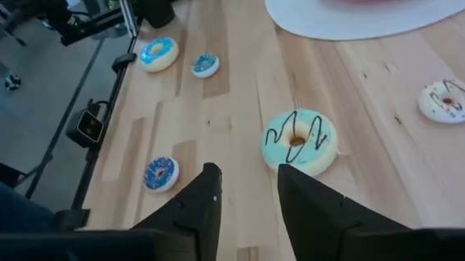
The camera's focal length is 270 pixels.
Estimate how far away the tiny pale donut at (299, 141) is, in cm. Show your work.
True size ≈ 7.9 cm
Opposite edges: (262, 135), (337, 147)
Apparent size = sqrt((337 - 262)^2 + (147 - 135)^2) = 76 px
Distance from the camera = focal length * true size / apparent size = 270 * 7.9 / 76 = 28.1 cm
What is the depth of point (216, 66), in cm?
44.0
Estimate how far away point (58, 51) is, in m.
3.120
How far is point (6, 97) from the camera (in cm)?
285.8
